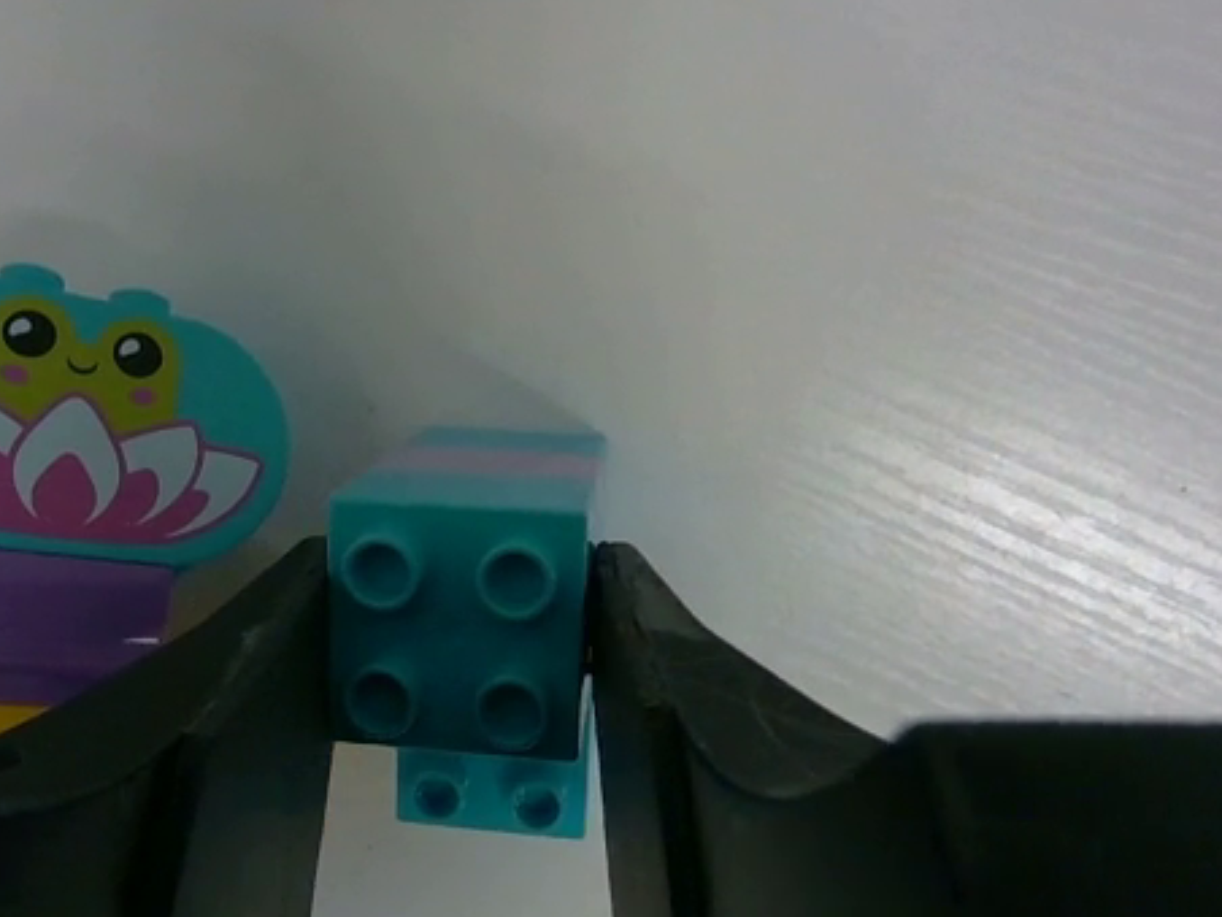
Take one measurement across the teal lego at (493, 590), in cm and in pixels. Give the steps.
True span ≈ 3.0 cm
Endpoints: (330, 577), (583, 598)
Apparent span = √((583 − 330)² + (598 − 577)²) = 254 px
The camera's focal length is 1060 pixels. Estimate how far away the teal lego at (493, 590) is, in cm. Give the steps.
Distance from the camera = focal length × true span / apparent span = 1060 × 3.0 / 254 = 12.5 cm
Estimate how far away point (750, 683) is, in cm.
9.3
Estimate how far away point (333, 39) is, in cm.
17.7
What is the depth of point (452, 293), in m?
0.180
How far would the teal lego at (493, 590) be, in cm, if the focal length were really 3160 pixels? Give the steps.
Distance from the camera = focal length × true span / apparent span = 3160 × 3.0 / 254 = 37.3 cm
